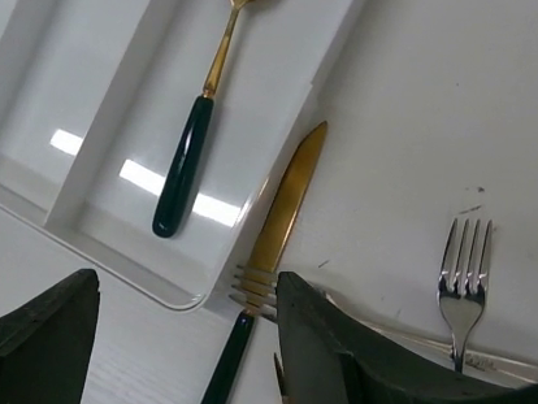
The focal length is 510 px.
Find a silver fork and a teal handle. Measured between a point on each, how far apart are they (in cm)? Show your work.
Silver fork: at (467, 260), depth ≈ 26.1 cm
Teal handle: at (174, 198), depth ≈ 29.0 cm
Gap in the image plane ≈ 15.6 cm
Depth gap = 29.0 - 26.1 = 2.9 cm
Distance = √(gap in the image plane² + depth gap²) = √(15.6² + 2.9²) = 15.9 cm
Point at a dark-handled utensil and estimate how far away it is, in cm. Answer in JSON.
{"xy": [255, 276], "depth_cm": 29.0}
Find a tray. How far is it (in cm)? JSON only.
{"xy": [42, 81], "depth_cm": 33.0}
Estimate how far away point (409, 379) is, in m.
0.072
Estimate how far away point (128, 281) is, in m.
0.270
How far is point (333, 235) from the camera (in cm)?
28.1
